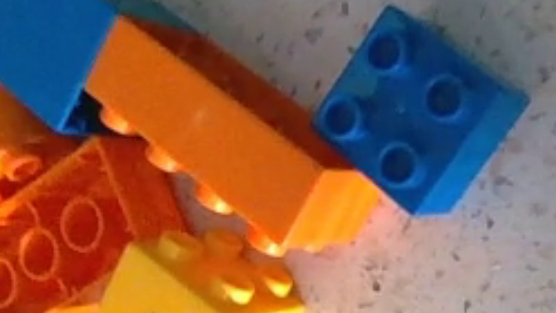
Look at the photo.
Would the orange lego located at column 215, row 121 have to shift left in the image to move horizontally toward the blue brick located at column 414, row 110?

No.

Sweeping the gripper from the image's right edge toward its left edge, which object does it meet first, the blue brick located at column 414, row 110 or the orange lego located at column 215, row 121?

The blue brick.

